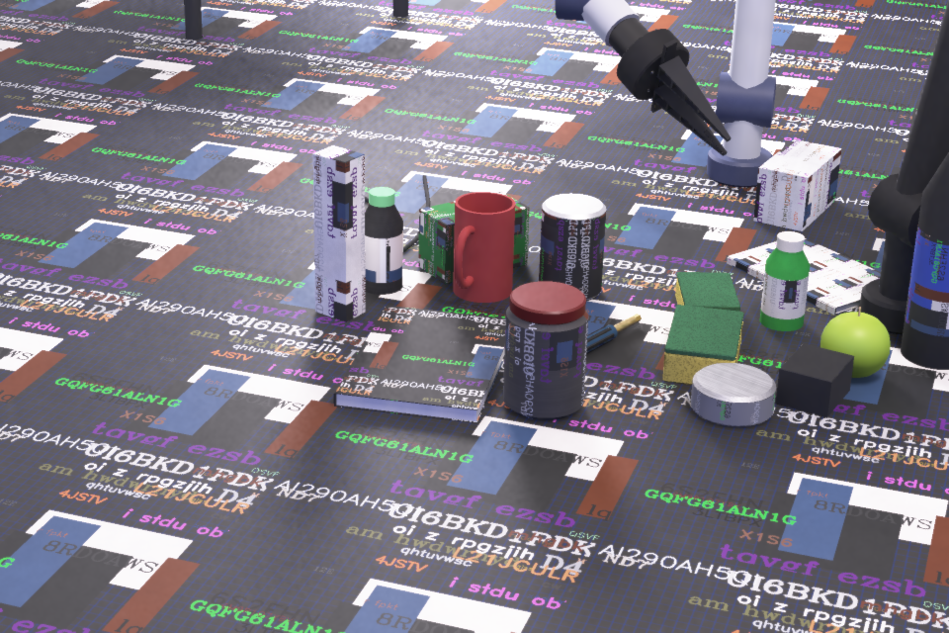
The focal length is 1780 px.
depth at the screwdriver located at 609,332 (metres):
1.96
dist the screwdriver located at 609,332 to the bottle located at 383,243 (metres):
0.29
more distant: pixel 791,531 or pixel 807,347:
pixel 807,347
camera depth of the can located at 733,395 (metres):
1.79
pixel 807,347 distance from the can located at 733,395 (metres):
0.13
